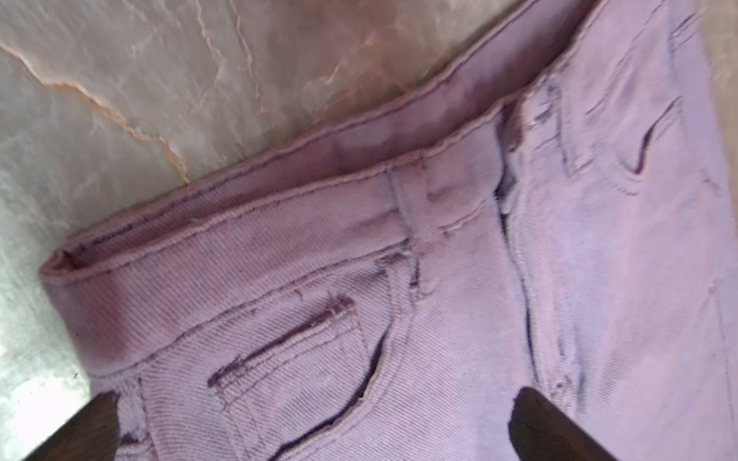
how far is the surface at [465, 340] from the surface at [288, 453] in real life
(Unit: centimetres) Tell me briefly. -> Estimated: 8.8 centimetres.
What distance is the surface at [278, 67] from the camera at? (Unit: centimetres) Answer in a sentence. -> I'd say 12.9 centimetres.
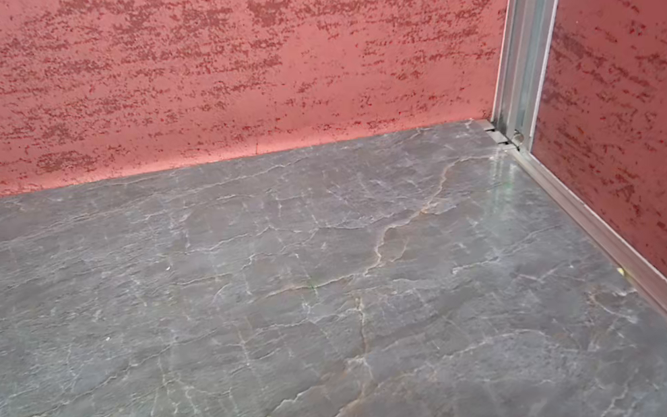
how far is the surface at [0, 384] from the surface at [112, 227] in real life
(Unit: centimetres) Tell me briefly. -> Estimated: 14.1 centimetres.
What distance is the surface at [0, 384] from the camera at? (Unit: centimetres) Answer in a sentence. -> I'd say 25.7 centimetres.
